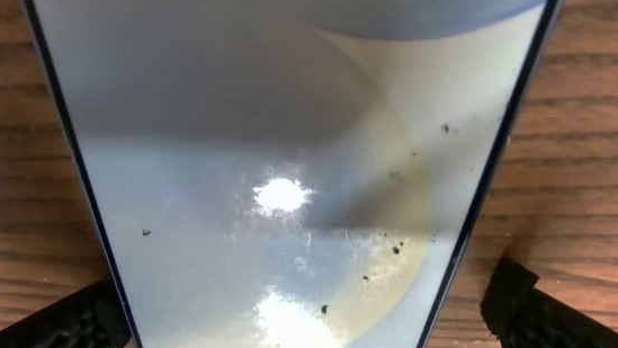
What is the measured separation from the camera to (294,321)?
9.5 cm

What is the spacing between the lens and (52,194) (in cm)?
7.7

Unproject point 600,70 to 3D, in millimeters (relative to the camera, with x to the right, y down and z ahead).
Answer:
(52, -18, 66)

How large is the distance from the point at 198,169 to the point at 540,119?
66 millimetres

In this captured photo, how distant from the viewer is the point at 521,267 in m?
0.091

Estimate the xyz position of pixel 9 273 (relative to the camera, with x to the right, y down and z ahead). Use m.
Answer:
(-0.076, 0.025, 0.090)

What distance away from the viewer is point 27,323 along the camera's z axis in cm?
6.8

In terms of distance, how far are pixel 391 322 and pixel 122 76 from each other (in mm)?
86

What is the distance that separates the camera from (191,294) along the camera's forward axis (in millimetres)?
89

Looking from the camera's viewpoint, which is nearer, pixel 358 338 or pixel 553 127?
pixel 553 127

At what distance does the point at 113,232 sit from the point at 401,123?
0.065 m

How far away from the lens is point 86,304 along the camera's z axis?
0.269ft

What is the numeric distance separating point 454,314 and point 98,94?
0.333ft

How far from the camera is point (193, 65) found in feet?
0.195

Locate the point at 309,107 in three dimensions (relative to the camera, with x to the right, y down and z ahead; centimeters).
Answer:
(0.0, -1.2, 6.4)

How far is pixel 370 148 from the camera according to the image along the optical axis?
69 millimetres

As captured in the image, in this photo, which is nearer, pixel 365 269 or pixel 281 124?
pixel 281 124

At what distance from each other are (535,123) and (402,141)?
1.04 inches

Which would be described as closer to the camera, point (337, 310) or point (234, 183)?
point (234, 183)

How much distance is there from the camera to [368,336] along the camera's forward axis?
10.1 cm

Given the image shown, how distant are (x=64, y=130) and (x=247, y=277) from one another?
49 millimetres
